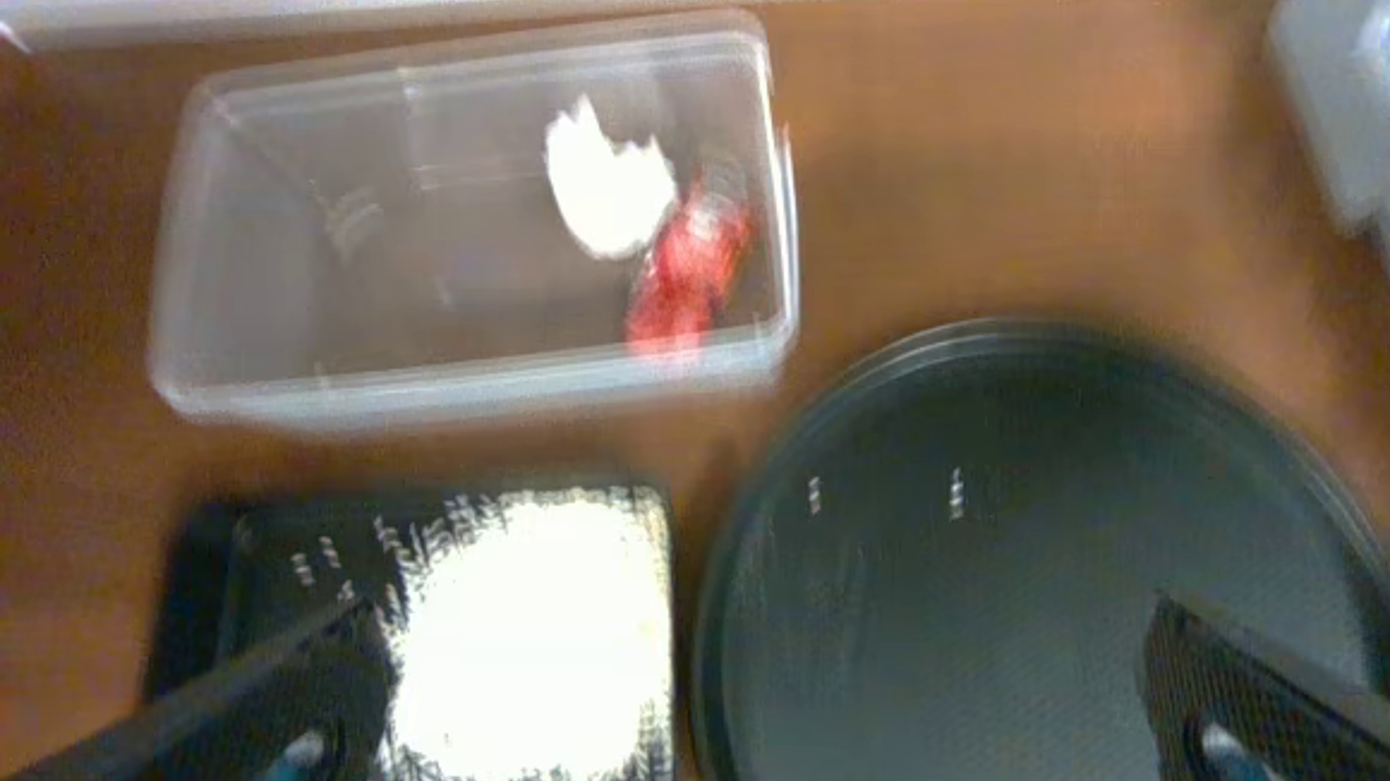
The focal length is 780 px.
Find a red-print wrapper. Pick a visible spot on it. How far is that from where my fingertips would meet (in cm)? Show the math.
Where the fingertips would meet: pixel (761, 636), depth ≈ 9.5 cm
Red-print wrapper: pixel (684, 283), depth ≈ 48.0 cm
Forward = object depth − fingertip depth = 48.0 − 9.5 = 38.5 cm
Right of the fingertips ≈ -5.1 cm
Down from the fingertips ≈ -8.1 cm
Straight-line distance = √(forward² + right² + down²) = √(38.5² + (-5.1)² + (-8.1)²) = 39.7 cm
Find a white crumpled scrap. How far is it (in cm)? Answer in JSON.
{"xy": [607, 176], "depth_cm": 47.5}
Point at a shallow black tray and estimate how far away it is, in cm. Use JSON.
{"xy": [228, 573], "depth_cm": 43.6}
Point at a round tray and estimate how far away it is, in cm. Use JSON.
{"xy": [1053, 554], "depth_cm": 42.1}
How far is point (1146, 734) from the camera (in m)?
0.390
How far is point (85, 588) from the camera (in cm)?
44.3
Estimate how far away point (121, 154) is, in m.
0.545
